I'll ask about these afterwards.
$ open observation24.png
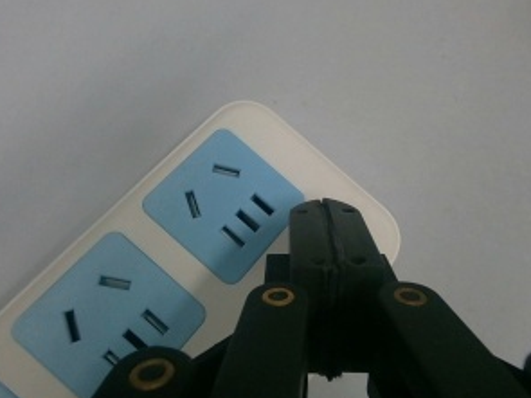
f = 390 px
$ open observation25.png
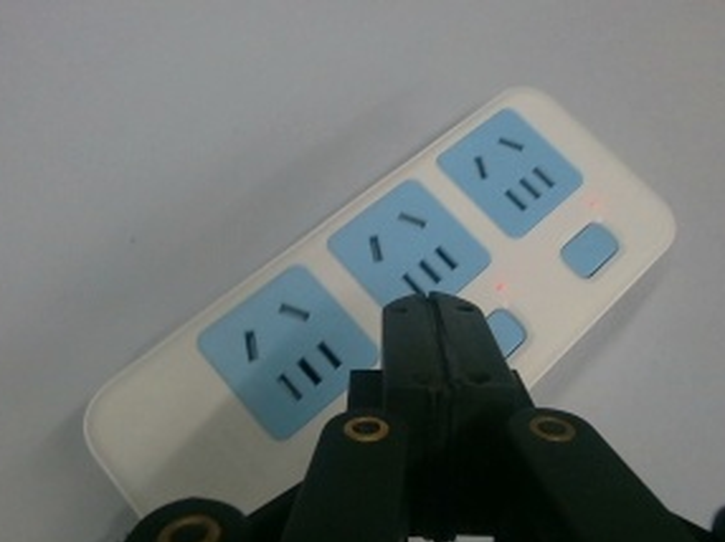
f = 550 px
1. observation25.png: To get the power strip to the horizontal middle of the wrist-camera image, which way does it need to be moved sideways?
Left.
